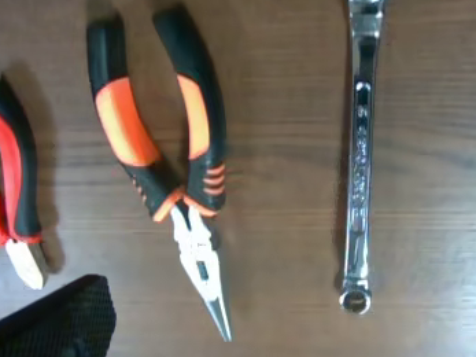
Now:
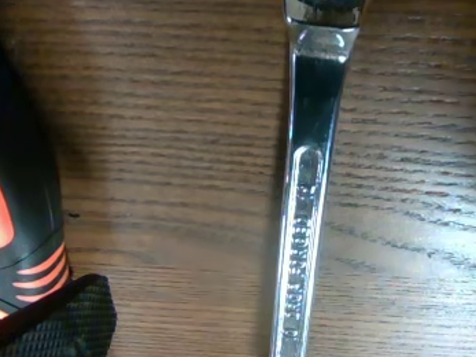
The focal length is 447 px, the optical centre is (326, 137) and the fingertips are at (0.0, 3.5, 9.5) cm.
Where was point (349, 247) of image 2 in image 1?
[391, 157]
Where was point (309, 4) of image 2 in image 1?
[359, 6]
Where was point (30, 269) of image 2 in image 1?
[212, 171]
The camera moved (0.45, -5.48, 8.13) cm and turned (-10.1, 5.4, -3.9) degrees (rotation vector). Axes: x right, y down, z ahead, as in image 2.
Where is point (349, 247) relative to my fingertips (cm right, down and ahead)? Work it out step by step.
In image 1: (391, 157)
Lens distortion: small
Without the rotation = (391, 157) rotated by (10.1, -5.4, 3.9) degrees = (350, 81)
Parallax in y = 81 - 247 = -166 px
Pixels from centre = 81 - 137 = -56 px
Depth = (focal length * move down - pixels from centre * move ahead) / parallax = (447 * (-5.48) - (-56) * 8.13) / (-166) = (-2449.56 - (-455.28)) / (-166) = -1994.28 / (-166) = 12.0 cm
Right of the camera = (x - centre x) * depth / focal length = (349 - 326) * 12.0 / 447 = 0.6 cm
Down from the camera = (y - centre y) * depth / focal length = (247 - 137) * 12.0 / 447 = 3.0 cm
Offset = (right, down, depth) - fingertips = (0.6, 3.0, 12.0) - (0.0, 3.5, 9.5) = (0.6, -0.5, 2.5) cm
Would the fingertips close on that exact spot? no
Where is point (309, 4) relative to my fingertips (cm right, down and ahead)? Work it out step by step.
In image 1: (359, 6)
Lens distortion: small
Without the rotation = (359, 6) rotated by (10.1, -5.4, 3.9) degrees = (330, -83)
Parallax in y = -83 - 4 = -87 px
Pixels from centre = -83 - 137 = -220 px
Depth = (focal length * move down - pixels from centre * move ahead) / parallax = (447 * (-5.48) - (-220) * 8.13) / (-87) = (-2449.56 - (-1788.6)) / (-87) = -660.96 / (-87) = 7.6 cm
Right of the camera = (x - centre x) * depth / focal length = (309 - 326) * 7.6 / 447 = -0.3 cm
Down from the camera = (y - centre y) * depth / focal length = (4 - 137) * 7.6 / 447 = -2.3 cm
Offset = (right, down, depth) - fingertips = (-0.3, -2.3, 7.6) - (0.0, 3.5, 9.5) = (-0.3, -5.8, -1.9) cm
Would the fingertips close on that exact spot? no
